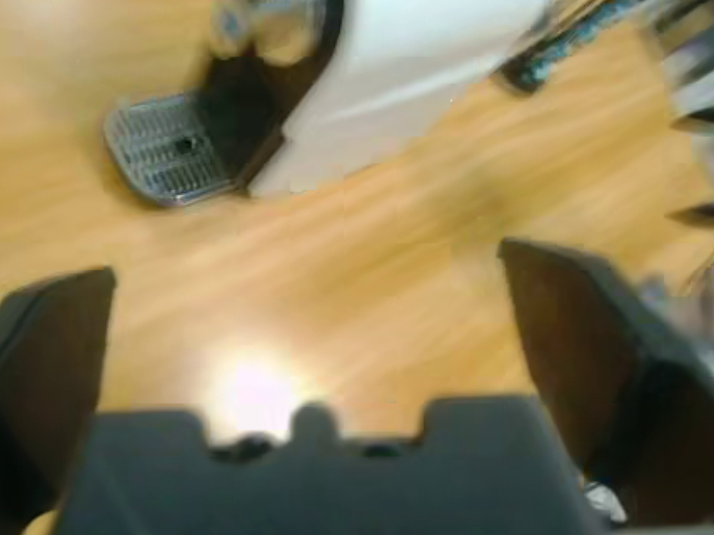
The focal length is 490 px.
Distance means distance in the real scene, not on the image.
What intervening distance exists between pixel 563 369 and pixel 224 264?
0.33m

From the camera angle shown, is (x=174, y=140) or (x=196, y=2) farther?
(x=196, y=2)

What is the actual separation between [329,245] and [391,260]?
0.227ft

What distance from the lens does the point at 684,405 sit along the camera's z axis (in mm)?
76

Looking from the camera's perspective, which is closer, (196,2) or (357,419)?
(357,419)

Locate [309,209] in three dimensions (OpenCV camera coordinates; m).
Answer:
(-0.043, -0.053, 0.450)

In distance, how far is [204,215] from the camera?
1.280ft

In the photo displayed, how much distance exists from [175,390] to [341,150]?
0.737ft

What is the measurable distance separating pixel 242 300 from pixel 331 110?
0.16m

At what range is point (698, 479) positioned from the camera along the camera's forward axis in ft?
0.24

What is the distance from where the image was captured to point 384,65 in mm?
292

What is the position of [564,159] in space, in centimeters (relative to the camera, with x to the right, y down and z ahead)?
(27.3, -14.2, 70.3)

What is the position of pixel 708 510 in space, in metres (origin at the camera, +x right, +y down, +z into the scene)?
(0.048, 0.033, 0.070)

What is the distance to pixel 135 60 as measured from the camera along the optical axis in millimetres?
398

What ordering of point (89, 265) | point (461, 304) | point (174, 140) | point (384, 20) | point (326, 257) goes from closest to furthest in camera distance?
point (384, 20)
point (89, 265)
point (174, 140)
point (326, 257)
point (461, 304)

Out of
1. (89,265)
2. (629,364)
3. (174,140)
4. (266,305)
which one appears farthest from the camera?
(266,305)

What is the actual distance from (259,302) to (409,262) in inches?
6.67

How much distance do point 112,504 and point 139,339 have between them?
0.32m

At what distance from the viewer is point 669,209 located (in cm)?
83.0

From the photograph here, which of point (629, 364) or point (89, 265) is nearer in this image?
point (629, 364)

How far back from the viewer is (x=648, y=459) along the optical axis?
82 millimetres

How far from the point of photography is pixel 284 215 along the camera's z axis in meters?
0.43

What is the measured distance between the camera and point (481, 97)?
0.64 m
